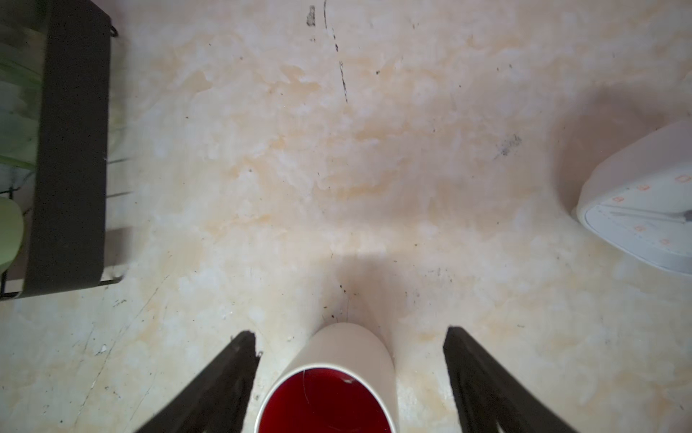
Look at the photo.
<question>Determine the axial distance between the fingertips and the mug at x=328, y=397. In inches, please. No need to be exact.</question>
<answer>2</answer>
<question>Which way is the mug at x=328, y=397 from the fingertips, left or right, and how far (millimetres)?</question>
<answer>left: 18</answer>
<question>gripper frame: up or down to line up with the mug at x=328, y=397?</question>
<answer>down</answer>
